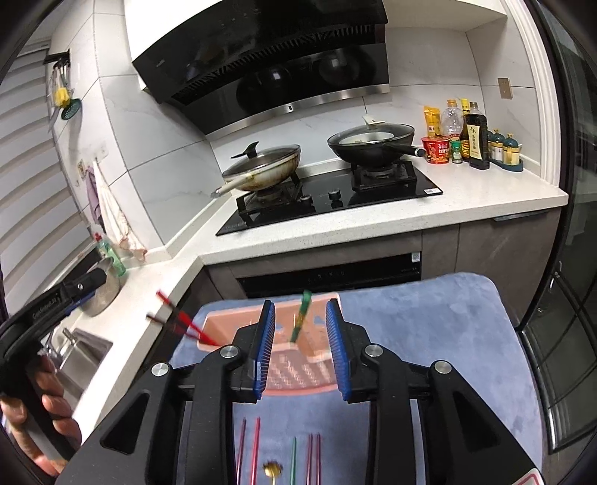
Seen from the camera, which is farther off, the blurred green chopstick near 300,321 or the holder near 295,377?

The holder.

Seen from the camera, which is farther off, the towel near 429,336 or pixel 306,147?

Pixel 306,147.

Seen from the camera, which is farther off, pixel 349,421 or pixel 261,351?

Pixel 349,421.

Seen from the camera, which is farther off, pixel 359,418 or pixel 291,403?

Pixel 291,403.

Work out how far pixel 440,353 is from the camera's viewpoint.

287 millimeters.

